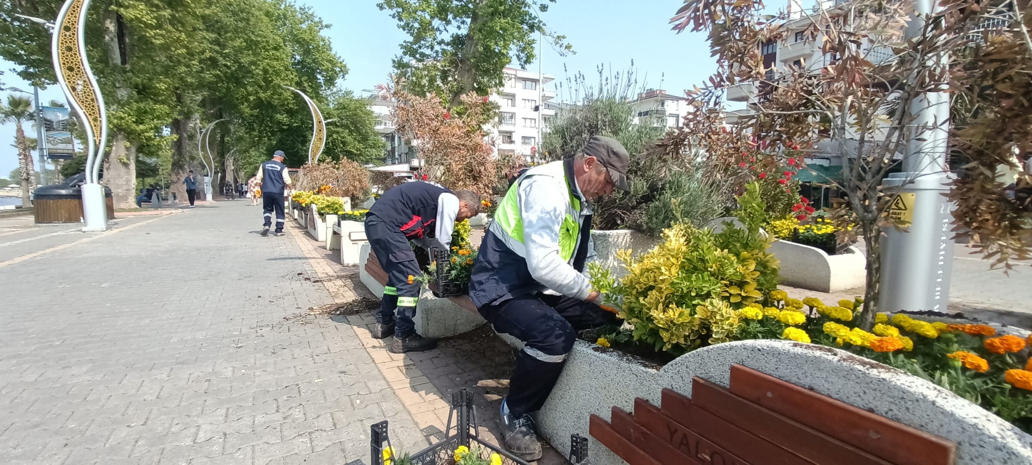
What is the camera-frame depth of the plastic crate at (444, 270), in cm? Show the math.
Opposite edges: (447, 250), (447, 297)
Physical span parallel to the image plane: about 34.3 cm
Apparent span = 297 - 250 = 47 px
Focal length: about 510 px
Depth = focal length * physical span / apparent span = 510 * 34.3 / 47 = 372.2 cm
